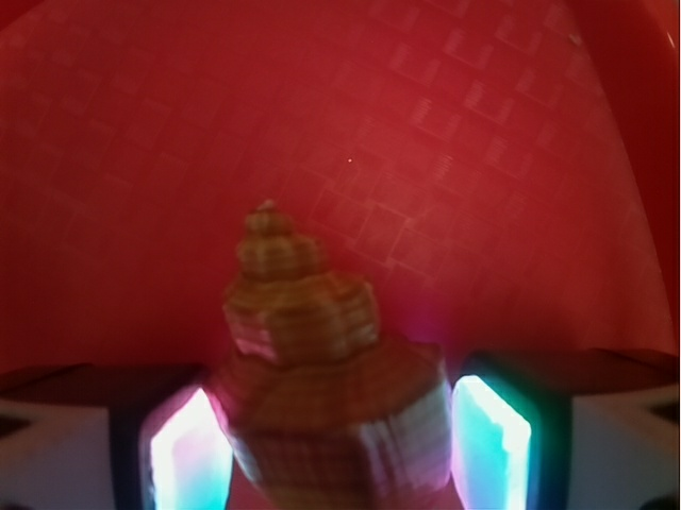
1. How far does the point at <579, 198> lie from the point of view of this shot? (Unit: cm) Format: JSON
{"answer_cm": 8}
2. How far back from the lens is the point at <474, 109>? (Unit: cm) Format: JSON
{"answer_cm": 8}
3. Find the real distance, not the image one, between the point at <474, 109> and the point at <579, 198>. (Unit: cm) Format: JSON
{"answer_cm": 3}
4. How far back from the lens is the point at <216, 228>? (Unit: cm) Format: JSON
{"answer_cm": 8}
